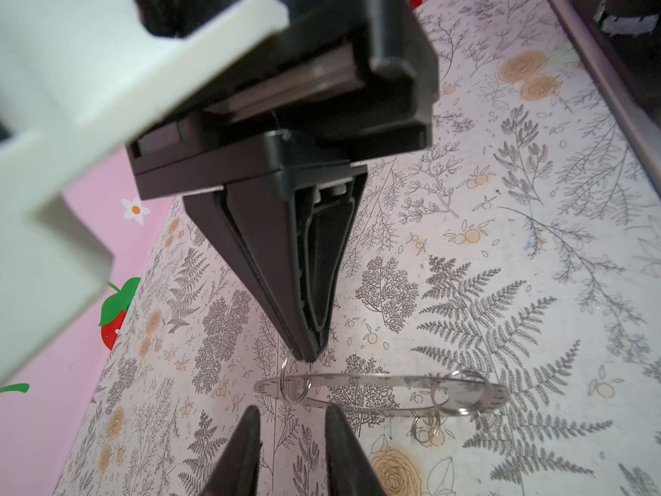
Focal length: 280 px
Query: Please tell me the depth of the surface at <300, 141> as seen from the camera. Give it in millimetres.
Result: 76 millimetres
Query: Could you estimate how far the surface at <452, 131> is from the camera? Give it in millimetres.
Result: 333 millimetres
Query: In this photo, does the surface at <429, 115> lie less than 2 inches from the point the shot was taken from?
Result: no
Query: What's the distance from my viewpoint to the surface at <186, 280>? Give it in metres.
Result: 0.452 metres
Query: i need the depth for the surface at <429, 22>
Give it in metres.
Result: 0.455 metres
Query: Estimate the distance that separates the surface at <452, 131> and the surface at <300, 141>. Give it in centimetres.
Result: 30.7 centimetres
